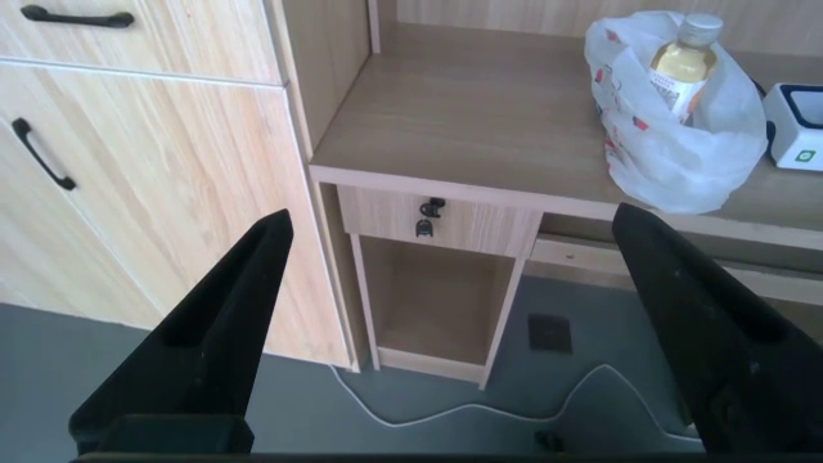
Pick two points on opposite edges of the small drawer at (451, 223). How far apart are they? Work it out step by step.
Actual size ≈ 28.5 cm
Edges: (341, 209), (536, 235)
Apparent size = √((536 − 341)² + (235 − 209)²) = 197 px
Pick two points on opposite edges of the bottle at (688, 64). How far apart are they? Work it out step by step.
Actual size ≈ 6.3 cm
Edges: (659, 50), (710, 75)
Apparent size = √((710 − 659)² + (75 − 50)²) = 57 px
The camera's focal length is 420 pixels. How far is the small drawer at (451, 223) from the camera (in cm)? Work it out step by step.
Distance = focal length × actual size / apparent size = 420 × 28.5 / 197 = 60.8 cm
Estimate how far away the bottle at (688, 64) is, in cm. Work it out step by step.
Distance = focal length × actual size / apparent size = 420 × 6.3 / 57 = 46.4 cm
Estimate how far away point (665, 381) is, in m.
1.054
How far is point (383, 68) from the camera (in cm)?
71.4
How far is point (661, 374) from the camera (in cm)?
106.4
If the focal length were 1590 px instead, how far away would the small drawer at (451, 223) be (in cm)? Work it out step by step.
Distance = focal length × actual size / apparent size = 1590 × 28.5 / 197 = 230.0 cm
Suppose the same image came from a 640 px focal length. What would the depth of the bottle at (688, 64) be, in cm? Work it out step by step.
Distance = focal length × actual size / apparent size = 640 × 6.3 / 57 = 70.7 cm
